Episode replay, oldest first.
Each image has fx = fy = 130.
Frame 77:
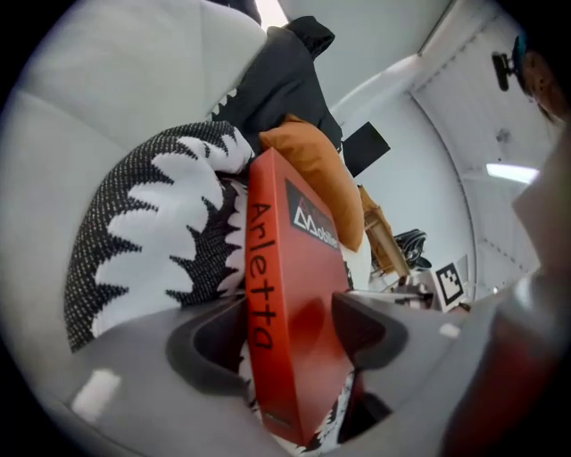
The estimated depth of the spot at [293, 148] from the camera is 0.19 meters.
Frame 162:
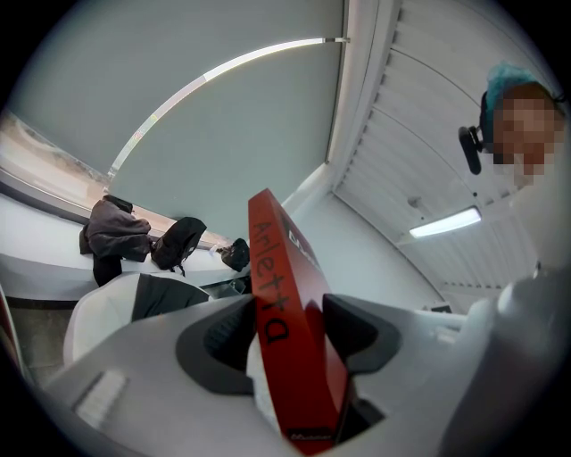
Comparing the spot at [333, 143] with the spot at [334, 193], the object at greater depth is the spot at [334, 193].
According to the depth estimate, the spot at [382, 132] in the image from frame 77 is 1.84 meters from the camera.
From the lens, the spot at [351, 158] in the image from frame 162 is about 2.05 meters away.
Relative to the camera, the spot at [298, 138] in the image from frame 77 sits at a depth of 0.20 meters.
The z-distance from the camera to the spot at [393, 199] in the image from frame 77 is 2.21 meters.
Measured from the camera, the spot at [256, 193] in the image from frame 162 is 1.36 meters away.
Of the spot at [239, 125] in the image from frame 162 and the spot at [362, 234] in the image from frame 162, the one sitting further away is the spot at [362, 234] in the image from frame 162.
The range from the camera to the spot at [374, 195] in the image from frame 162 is 2.41 meters.
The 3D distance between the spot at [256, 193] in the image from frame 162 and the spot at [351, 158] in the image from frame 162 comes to 1.78 meters.
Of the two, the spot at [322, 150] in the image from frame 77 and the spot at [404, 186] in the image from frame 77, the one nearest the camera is the spot at [322, 150] in the image from frame 77.
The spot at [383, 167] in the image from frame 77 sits 2.06 meters from the camera.
